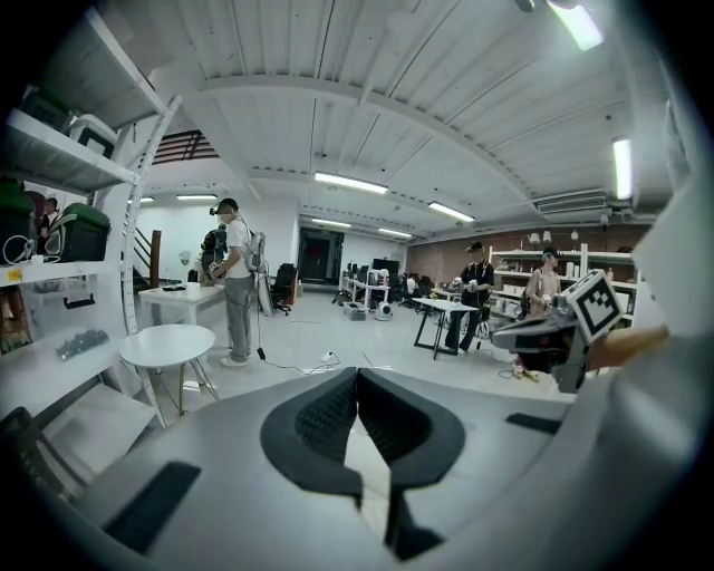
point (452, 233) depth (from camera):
191 inches
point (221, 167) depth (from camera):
99 inches
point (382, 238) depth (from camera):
215 inches
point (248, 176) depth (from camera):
102 inches
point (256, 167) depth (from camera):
103 inches
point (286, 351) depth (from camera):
76 inches
